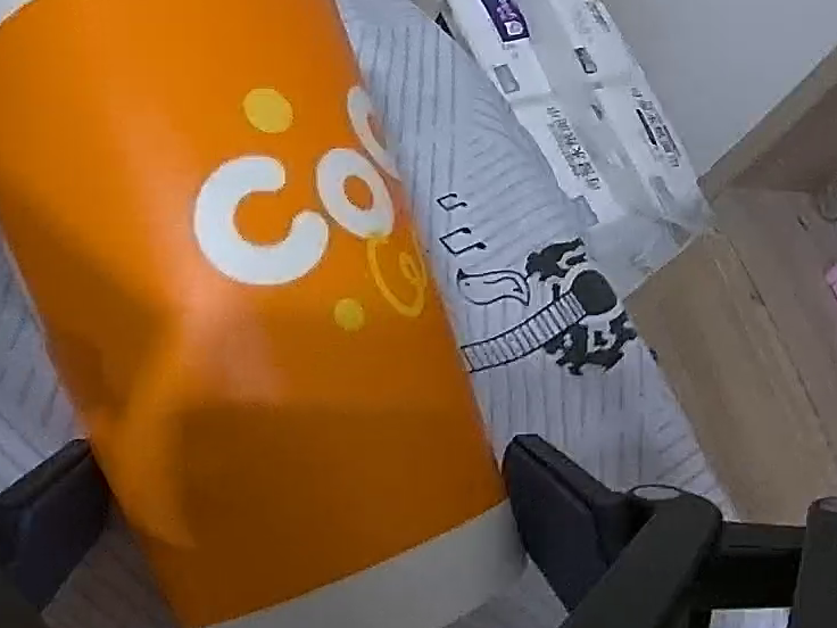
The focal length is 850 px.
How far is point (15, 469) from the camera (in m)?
0.160
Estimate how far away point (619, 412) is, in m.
0.212
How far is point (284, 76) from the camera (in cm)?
14.2
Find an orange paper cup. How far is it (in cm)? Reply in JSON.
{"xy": [231, 296], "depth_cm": 12.7}
